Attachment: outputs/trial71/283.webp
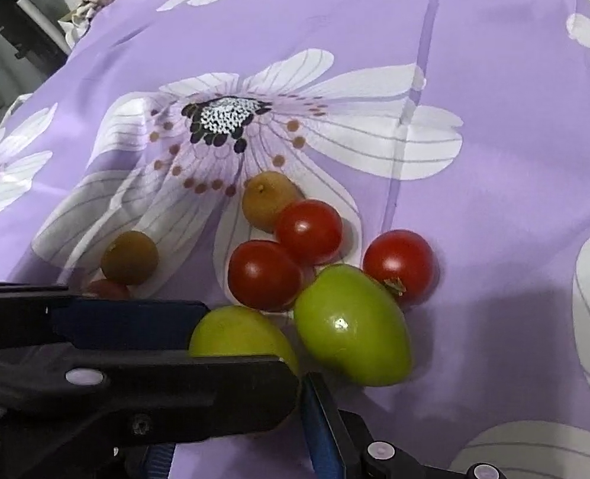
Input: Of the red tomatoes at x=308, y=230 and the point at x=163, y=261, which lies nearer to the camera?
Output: That's the red tomatoes at x=308, y=230.
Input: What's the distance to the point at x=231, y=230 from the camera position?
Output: Maybe 0.175 m.
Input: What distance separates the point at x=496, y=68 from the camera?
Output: It's roughly 0.234 m from the lens.
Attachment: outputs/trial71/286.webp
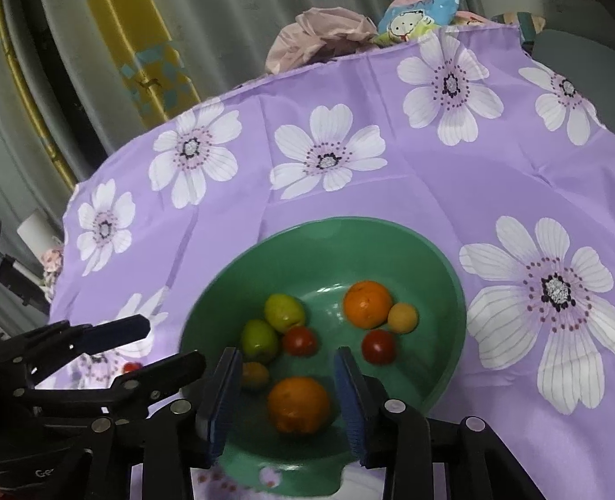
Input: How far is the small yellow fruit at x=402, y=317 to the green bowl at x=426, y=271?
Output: 0.045 m or so.
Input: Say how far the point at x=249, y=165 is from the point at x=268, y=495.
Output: Close to 0.556 m.
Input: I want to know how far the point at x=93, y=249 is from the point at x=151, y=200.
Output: 0.248 m
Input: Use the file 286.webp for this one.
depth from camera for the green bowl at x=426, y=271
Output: I'd say 0.195 m.
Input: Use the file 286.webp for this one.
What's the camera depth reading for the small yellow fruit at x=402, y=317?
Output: Roughly 0.214 m.
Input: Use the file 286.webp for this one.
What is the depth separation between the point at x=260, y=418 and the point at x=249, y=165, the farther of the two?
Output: By about 0.365 m.
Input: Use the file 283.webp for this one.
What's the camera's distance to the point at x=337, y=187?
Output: The depth is 0.170 m.
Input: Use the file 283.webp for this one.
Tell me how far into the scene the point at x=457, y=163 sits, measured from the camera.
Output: I'd say 0.148 m.
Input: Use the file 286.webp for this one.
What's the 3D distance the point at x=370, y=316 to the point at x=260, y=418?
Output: Roughly 0.125 m.
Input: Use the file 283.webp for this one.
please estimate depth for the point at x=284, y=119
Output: Its depth is about 0.177 m.
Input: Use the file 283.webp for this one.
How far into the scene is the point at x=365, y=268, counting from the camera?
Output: The camera is 0.139 m from the point at x=365, y=268.
